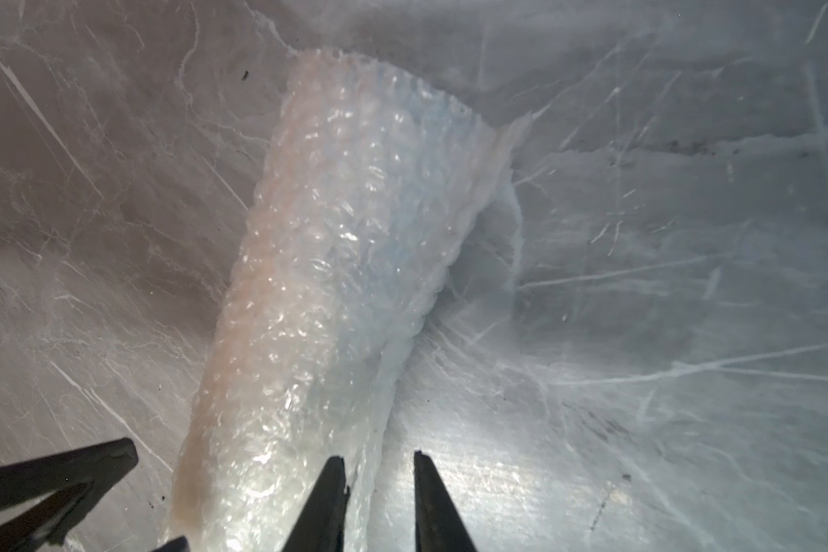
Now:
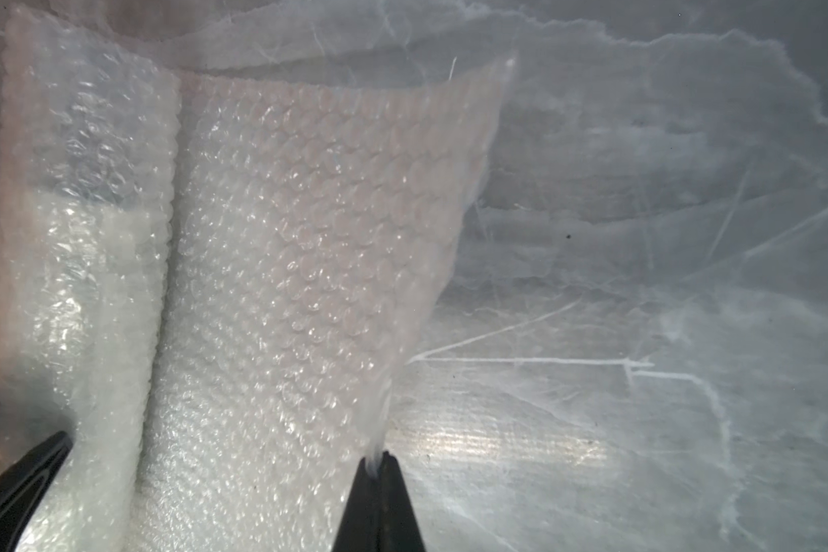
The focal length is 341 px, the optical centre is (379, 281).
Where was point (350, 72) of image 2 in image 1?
[667, 13]
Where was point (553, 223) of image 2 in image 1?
out of view
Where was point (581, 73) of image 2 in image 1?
out of view
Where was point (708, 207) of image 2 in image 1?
out of view
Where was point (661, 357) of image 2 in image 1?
out of view
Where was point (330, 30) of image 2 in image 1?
out of view
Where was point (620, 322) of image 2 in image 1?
out of view
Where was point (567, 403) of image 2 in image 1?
out of view
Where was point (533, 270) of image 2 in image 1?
out of view
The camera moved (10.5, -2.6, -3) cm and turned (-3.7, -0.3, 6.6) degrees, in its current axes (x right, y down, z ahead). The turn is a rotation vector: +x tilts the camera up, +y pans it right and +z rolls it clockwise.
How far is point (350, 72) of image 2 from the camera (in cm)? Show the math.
Match in image 1: (667, 13)
Lens distortion: small, but non-square pixels can throw off triangulation
Estimated depth ≈ 14.5 cm
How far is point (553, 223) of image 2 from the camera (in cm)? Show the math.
Match in image 1: out of view, so can't triangulate
Estimated depth ≈ 13.1 cm
